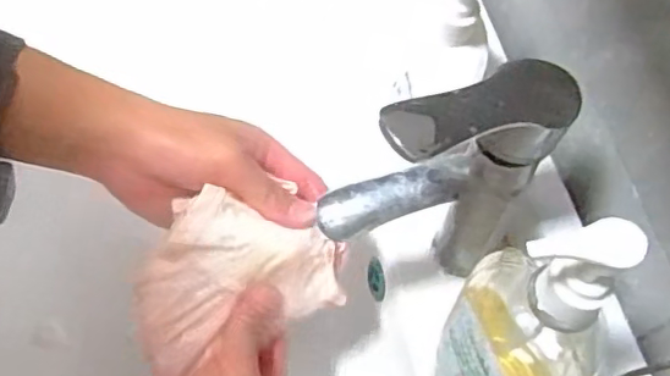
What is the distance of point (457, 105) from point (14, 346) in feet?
1.276

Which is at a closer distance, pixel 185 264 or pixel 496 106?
pixel 496 106

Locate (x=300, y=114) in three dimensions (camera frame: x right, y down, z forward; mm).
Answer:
(-33, -71, 659)

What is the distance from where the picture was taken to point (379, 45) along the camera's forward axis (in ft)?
2.089

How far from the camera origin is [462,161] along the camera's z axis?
38.2 centimetres

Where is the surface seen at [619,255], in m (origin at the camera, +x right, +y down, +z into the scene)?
(0.102, 0.024, 0.250)

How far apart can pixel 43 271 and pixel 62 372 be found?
0.081m

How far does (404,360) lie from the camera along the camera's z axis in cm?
48.9

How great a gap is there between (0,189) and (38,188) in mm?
177

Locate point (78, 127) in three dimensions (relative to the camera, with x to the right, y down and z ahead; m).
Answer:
(-0.150, -0.036, 0.401)

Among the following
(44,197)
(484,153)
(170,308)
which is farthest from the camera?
(44,197)

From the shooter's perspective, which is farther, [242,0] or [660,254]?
[242,0]

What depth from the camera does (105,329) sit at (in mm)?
542

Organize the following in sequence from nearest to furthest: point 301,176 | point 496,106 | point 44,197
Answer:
point 496,106
point 301,176
point 44,197

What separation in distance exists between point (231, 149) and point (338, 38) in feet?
0.893

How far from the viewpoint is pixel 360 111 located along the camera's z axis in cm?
64.6

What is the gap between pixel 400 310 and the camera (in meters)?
0.494

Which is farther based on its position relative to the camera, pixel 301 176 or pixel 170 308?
pixel 301 176

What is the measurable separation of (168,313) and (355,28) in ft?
1.123

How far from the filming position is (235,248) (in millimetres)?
416

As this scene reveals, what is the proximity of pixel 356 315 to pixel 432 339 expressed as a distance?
4.04 inches

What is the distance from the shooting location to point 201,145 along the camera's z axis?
0.413m

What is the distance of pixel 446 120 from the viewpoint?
1.013ft
